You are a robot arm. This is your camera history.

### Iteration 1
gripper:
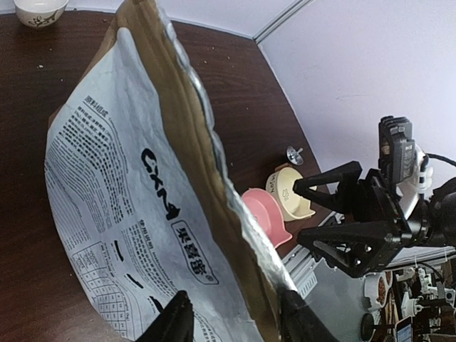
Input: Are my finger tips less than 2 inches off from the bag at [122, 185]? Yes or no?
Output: no

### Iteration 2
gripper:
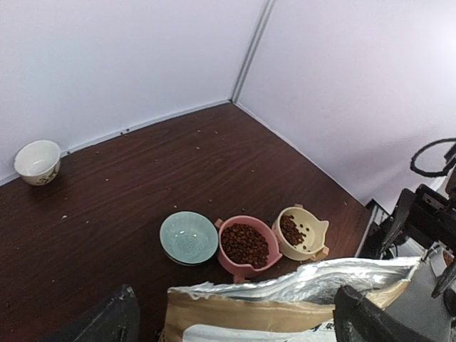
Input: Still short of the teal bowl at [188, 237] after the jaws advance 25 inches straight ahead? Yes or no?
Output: no
